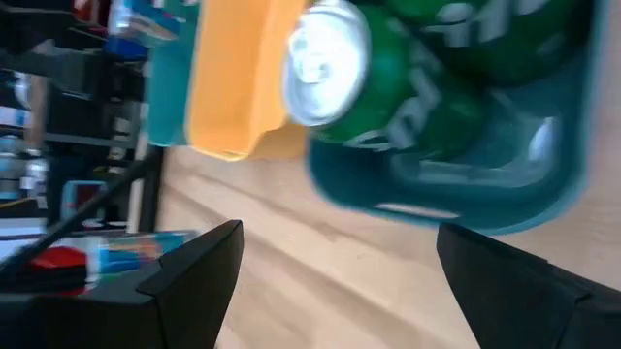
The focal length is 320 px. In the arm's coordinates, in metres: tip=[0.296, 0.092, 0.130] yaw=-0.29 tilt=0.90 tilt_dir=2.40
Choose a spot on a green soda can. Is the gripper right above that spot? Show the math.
Green soda can: at (378, 100)
Spot straight below the gripper: (457, 209)
Gap right in the picture: about -0.004 m
Gap up in the picture: about 0.050 m
Picture right, in the arm's axes = (cos(yaw), sin(yaw)) = (cos(-0.29), sin(-0.29)) = (0.958, -0.286)
Picture up, in the arm's axes = (-sin(yaw), cos(yaw)) = (0.286, 0.958)
Move = gap right * picture right + gap up * picture up = -0.004 * (0.958, -0.286) + 0.050 * (0.286, 0.958) = (0.010, 0.049) m
Goal = tip + move = (0.296, 0.092) + (0.010, 0.049) = (0.306, 0.141) m
Distance to move = sqrt(0.010^2 + 0.049^2) = 0.050 m
Lined up (within 0.02 m)? 0.050 >= 0.02, so no
